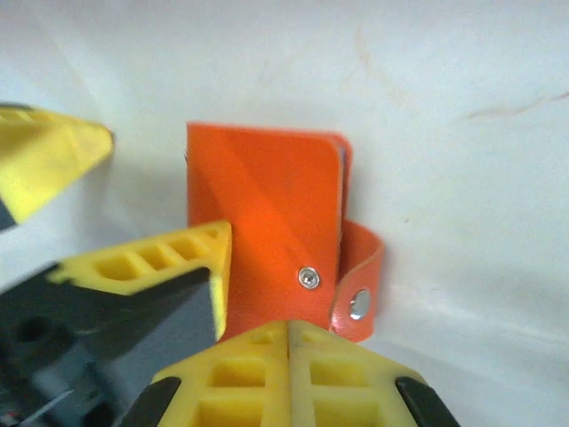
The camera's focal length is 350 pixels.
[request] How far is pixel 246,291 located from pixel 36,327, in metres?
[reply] Roughly 0.076 metres.
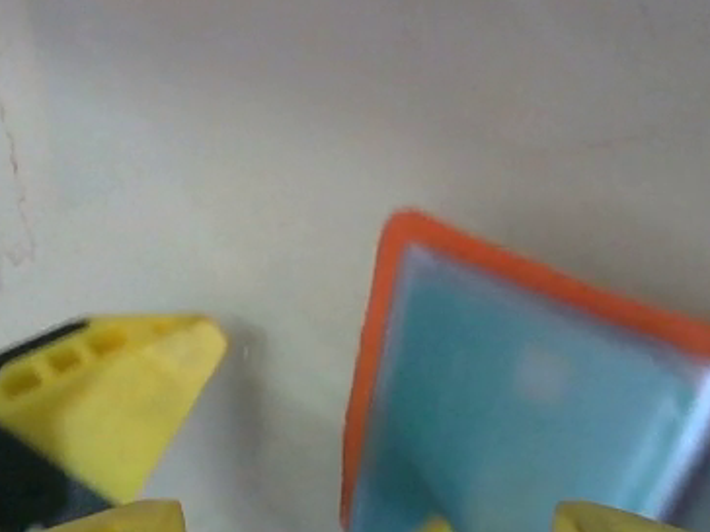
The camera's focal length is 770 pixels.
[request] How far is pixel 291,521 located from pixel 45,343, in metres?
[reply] Roughly 0.103 metres.
